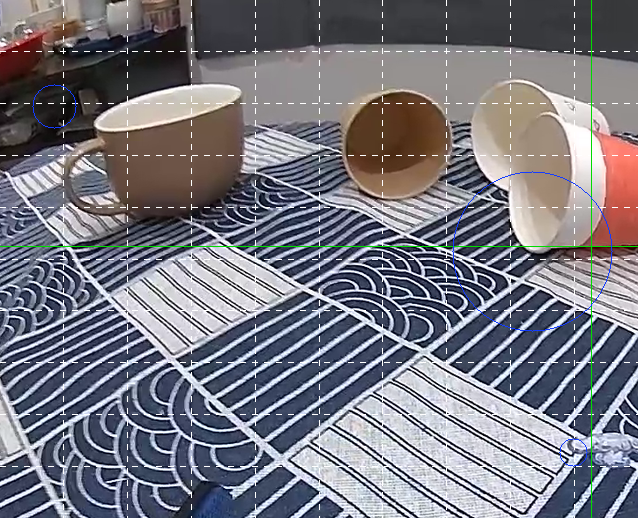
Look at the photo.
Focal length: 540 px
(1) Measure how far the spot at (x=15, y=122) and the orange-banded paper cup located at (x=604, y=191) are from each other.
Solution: roughly 926mm
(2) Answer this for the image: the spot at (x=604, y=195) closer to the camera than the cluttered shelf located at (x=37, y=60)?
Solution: yes
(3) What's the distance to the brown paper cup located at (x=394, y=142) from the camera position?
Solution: roughly 358mm
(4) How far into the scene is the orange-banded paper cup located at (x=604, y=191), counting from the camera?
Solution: roughly 233mm
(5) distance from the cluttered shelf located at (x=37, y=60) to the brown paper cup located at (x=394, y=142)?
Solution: roughly 787mm
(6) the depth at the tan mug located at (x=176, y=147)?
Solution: roughly 309mm
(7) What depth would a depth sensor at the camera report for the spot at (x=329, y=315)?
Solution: roughly 239mm
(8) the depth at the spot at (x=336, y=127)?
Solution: roughly 484mm
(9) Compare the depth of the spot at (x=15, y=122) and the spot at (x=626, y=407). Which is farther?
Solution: the spot at (x=15, y=122)
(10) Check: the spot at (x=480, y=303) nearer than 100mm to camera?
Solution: no
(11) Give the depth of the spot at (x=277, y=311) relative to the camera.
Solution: roughly 246mm
